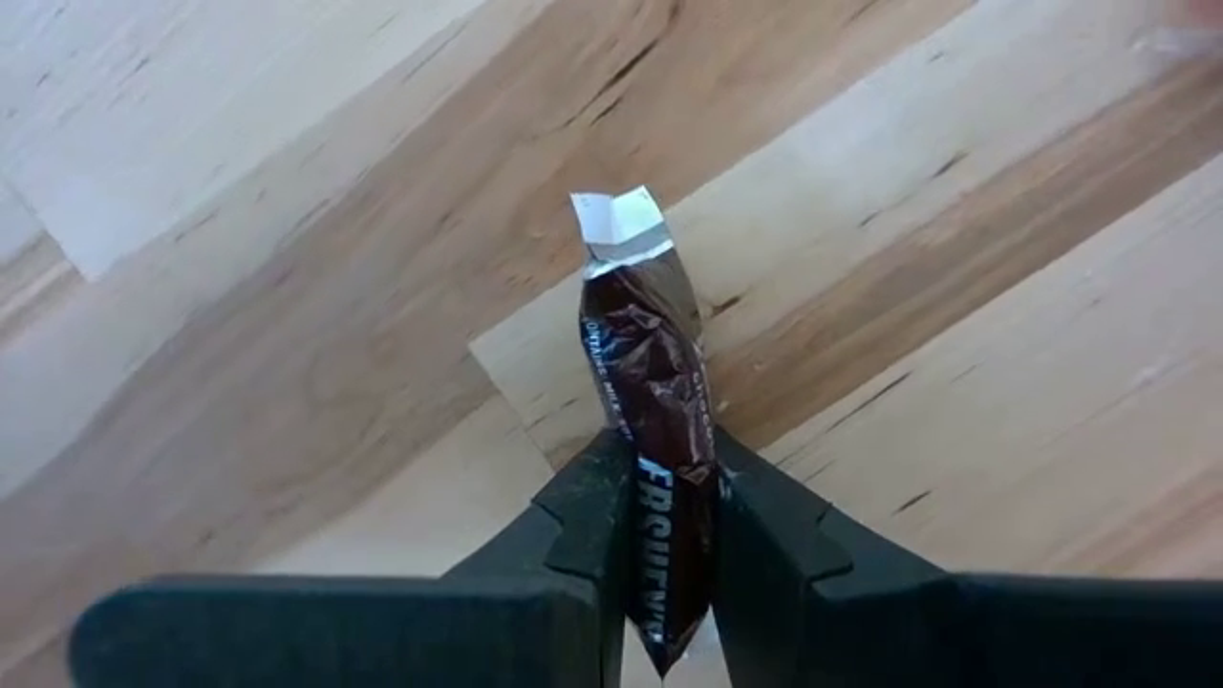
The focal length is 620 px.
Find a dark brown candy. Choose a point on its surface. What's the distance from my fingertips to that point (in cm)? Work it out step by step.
Where the fingertips would meet: pixel (673, 457), depth ≈ 11.0 cm
Dark brown candy: pixel (639, 302), depth ≈ 8.2 cm
Ahead = object depth - fingertip depth = 8.2 - 11.0 = -2.8 cm
Right of the fingertips ≈ -0.7 cm
Down from the fingertips ≈ -2.5 cm
Distance = √(ahead² + right² + down²) = √((-2.8)² + (-0.7)² + (-2.5)²) = 3.8 cm
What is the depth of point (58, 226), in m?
0.101
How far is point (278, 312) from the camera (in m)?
0.103
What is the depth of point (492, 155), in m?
0.100
